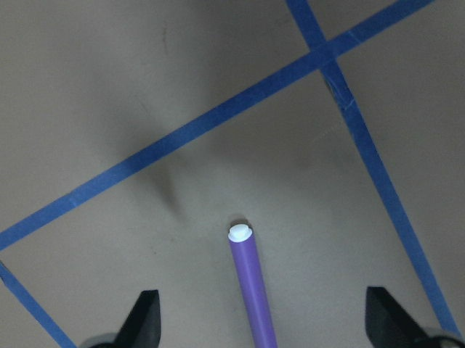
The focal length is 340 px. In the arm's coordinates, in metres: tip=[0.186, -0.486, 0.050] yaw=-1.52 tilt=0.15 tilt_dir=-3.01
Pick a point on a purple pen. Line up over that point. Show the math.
Purple pen: at (241, 238)
Going straight down, the gripper lands at: (254, 248)
Error right in the image ≈ -0.008 m
Error up in the image ≈ 0.007 m
Image right, in the arm's axes = (cos(yaw), sin(yaw)) = (cos(-1.52), sin(-1.52)) = (0.051, -0.999)
Image up, in the arm's axes = (-sin(yaw), cos(yaw)) = (0.999, 0.051)
Move = error right × image right + error up × image up = -0.008 × (0.051, -0.999) + 0.007 × (0.999, 0.051) = (0.007, 0.008) m
Target = tip + move = (0.186, -0.486) + (0.007, 0.008) = (0.193, -0.478) m
Distance to move = √(0.007² + 0.008²) = 0.011 m
Lined up before the move (within 0.02 m)? 0.011 < 0.02, so yes
